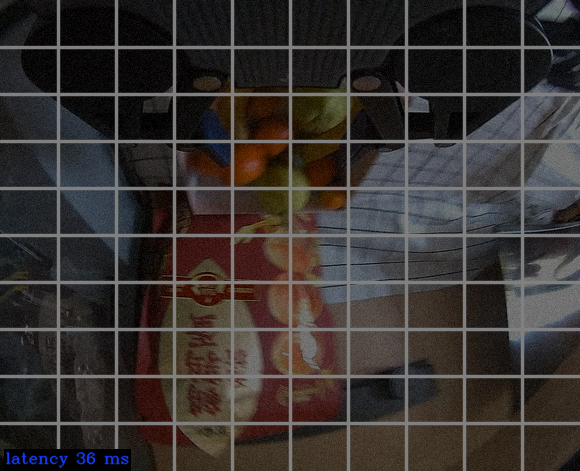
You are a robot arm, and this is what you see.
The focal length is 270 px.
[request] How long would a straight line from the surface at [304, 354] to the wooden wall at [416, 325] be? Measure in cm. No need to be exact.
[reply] 27 cm.
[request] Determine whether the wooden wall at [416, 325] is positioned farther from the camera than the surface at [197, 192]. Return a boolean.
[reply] True
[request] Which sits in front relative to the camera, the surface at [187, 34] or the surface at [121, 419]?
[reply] The surface at [187, 34].
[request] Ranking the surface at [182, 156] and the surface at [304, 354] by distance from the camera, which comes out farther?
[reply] The surface at [304, 354].
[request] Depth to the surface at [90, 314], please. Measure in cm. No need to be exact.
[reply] 27 cm.
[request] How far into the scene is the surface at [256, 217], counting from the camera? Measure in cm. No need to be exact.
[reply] 35 cm.
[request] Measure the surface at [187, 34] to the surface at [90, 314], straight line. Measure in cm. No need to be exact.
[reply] 35 cm.
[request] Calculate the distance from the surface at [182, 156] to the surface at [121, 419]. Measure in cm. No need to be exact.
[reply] 28 cm.
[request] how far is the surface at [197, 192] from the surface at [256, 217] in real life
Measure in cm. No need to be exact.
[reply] 8 cm.
